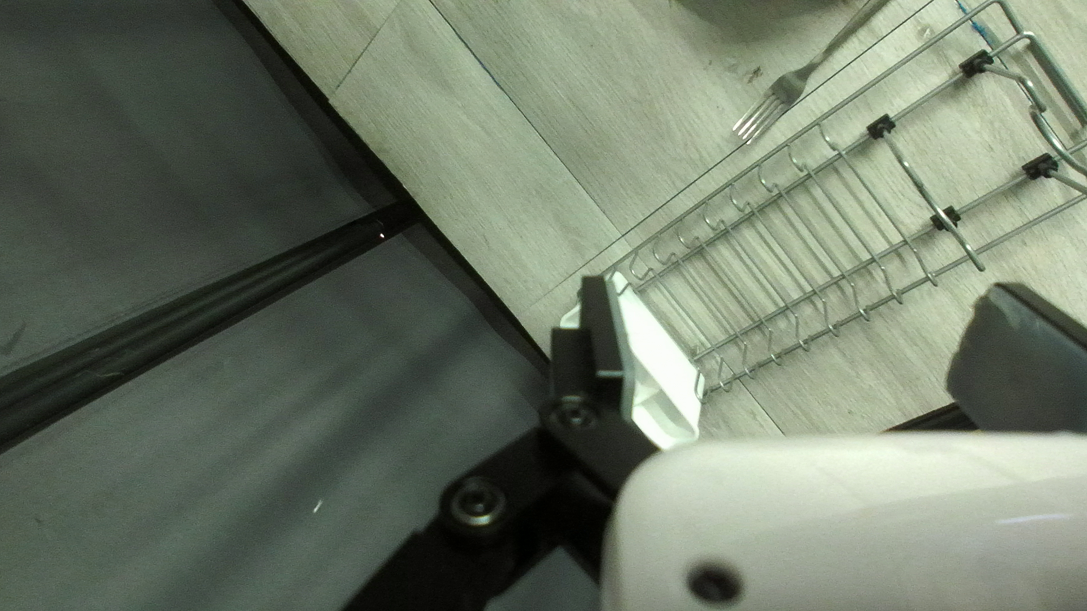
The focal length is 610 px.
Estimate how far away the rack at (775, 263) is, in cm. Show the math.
Real size: about 16.3 cm
Edge pixels: (803, 128), (916, 287)
Apparent size = sqrt((916 - 803)^2 + (287 - 128)^2) = 195 px
Depth = focal length * real size / apparent size = 610 * 16.3 / 195 = 51.0 cm
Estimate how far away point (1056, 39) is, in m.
0.42
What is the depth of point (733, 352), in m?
0.60
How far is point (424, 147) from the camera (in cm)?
63.1
